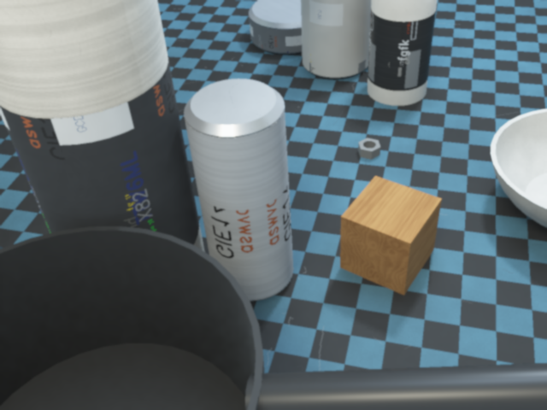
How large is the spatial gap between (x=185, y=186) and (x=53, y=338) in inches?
4.48

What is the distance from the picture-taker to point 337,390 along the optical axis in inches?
9.13

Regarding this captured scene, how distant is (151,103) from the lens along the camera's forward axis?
0.30 meters

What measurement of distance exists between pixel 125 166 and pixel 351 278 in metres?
0.17

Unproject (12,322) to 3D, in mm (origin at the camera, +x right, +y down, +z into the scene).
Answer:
(-138, 62, 330)

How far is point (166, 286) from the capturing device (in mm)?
332

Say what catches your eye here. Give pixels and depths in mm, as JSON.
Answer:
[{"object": "cube", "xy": [389, 233], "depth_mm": 369}, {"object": "nut", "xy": [369, 149], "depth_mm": 495}]

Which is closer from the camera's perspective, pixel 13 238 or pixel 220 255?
pixel 220 255

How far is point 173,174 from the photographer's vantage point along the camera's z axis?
1.105 feet

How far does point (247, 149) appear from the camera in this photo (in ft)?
1.03

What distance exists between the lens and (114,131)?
0.966 ft

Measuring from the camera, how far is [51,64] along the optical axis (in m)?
0.27

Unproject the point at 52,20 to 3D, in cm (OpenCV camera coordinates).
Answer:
(-9.0, -7.5, 25.3)

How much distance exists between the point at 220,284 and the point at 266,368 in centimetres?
8.8

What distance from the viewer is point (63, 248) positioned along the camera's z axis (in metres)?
0.32

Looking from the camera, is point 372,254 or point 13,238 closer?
point 372,254

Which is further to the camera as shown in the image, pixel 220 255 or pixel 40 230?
pixel 40 230

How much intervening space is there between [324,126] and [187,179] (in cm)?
20.9
